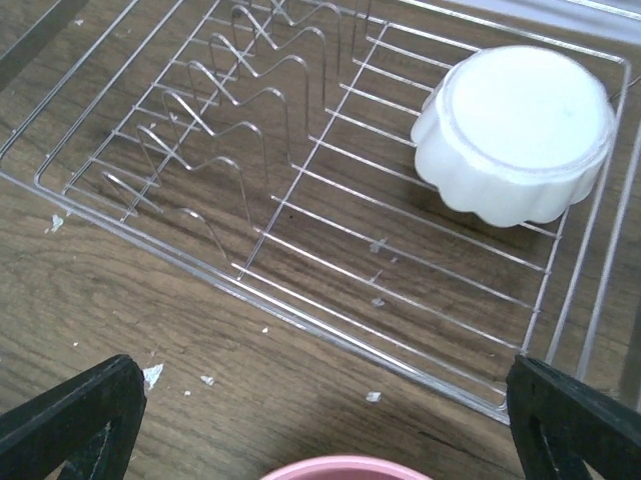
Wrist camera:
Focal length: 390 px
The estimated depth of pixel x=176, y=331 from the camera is 29.5 cm.
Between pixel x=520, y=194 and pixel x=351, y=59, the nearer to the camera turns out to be pixel x=520, y=194.
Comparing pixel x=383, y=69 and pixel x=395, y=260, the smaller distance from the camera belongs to pixel x=395, y=260.
